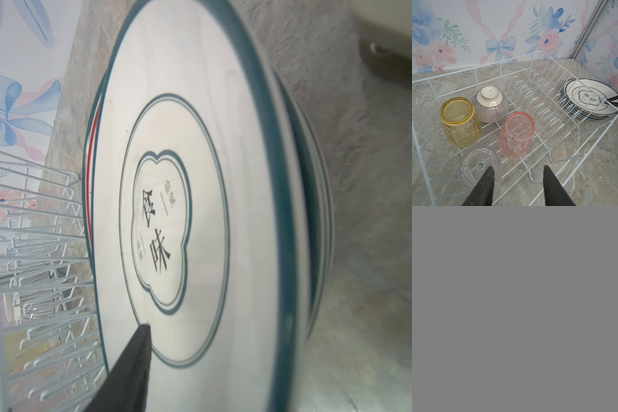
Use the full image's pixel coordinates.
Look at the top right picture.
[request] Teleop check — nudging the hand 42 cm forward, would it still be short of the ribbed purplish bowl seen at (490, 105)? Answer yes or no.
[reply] no
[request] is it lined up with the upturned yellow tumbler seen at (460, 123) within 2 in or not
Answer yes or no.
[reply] no
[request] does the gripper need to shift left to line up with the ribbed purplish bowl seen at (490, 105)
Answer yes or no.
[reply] yes
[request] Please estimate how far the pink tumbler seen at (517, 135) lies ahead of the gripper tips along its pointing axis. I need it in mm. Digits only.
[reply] 117
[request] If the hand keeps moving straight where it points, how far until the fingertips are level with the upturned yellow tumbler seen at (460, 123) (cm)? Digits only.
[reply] 12.5
